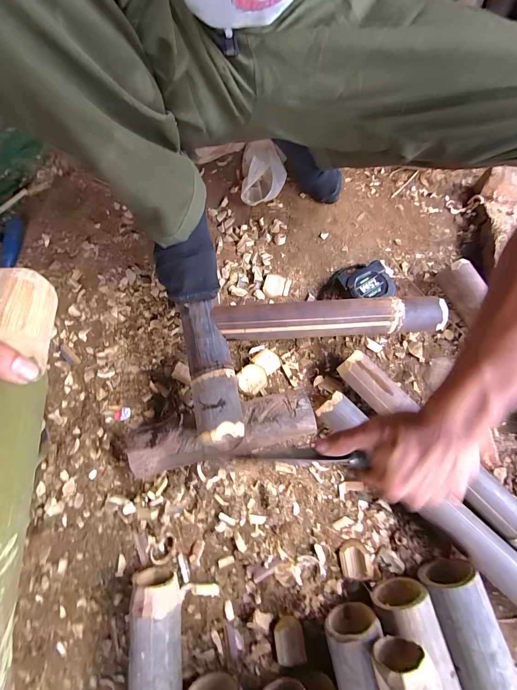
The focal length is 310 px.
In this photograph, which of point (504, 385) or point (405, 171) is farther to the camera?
point (405, 171)

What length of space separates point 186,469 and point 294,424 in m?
0.194

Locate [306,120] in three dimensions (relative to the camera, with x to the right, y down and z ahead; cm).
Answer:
(6.3, -29.2, 39.9)

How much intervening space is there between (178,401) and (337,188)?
50.3 centimetres

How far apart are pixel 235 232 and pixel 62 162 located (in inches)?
15.09

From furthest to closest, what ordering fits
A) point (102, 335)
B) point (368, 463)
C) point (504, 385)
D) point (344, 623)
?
point (102, 335), point (344, 623), point (368, 463), point (504, 385)

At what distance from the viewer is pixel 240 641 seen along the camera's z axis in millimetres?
420

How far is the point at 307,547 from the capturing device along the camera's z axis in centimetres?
45.7

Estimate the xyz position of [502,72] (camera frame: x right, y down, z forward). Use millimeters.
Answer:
(253, -281, 317)

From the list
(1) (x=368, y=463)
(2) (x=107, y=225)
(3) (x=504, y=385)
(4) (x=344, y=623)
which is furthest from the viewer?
(2) (x=107, y=225)

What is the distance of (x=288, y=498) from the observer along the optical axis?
0.469 meters

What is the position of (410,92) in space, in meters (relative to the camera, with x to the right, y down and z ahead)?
(0.171, -0.284, 0.346)

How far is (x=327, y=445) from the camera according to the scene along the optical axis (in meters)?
0.312

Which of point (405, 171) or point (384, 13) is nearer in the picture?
point (384, 13)

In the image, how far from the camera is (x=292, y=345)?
0.537 metres

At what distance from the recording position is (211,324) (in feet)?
1.462

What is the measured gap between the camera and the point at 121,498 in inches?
18.15

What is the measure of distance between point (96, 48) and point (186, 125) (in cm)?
16.9

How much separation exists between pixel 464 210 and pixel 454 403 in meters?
0.539

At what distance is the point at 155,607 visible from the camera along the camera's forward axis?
1.241ft

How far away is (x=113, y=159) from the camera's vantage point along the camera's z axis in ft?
0.816

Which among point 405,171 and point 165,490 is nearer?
point 165,490

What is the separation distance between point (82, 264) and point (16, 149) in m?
0.288
